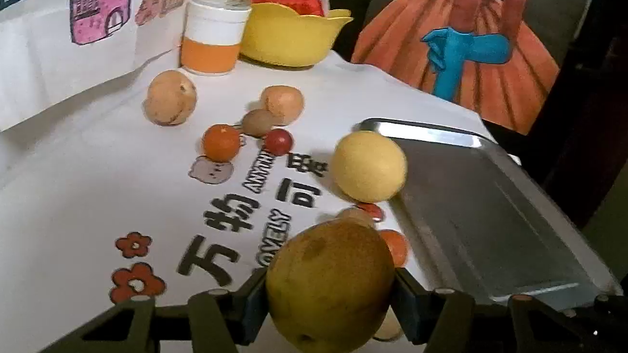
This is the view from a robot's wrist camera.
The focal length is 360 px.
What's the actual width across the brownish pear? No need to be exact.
5 cm.

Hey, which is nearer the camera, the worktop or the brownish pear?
The brownish pear.

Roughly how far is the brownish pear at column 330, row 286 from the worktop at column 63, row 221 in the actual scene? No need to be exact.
17 cm.

